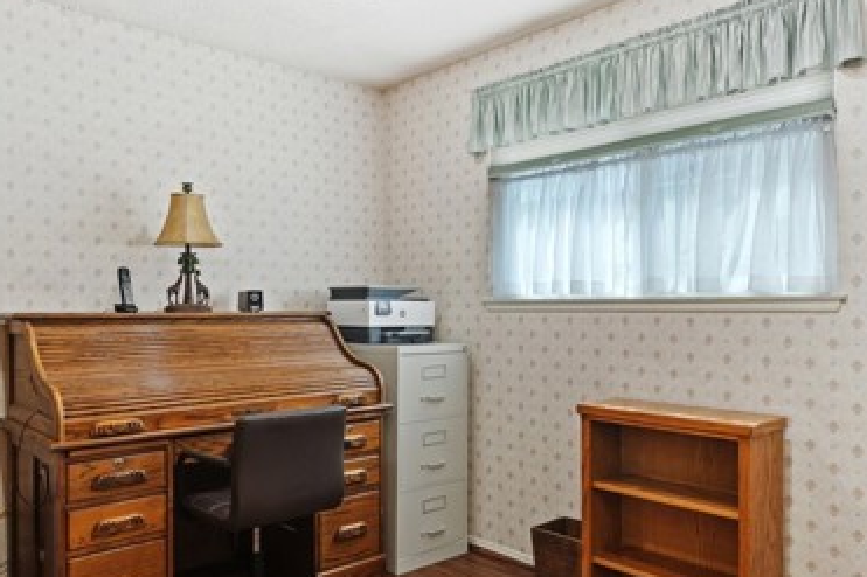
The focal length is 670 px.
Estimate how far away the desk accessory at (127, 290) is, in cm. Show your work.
Endpoints: (126, 266), (126, 313)
Physical span ≈ 19.2 cm
Apparent span = 313 - 266 = 47 px
Distance = focal length · physical span / apparent span = 670 · 19.2 / 47 = 273.7 cm
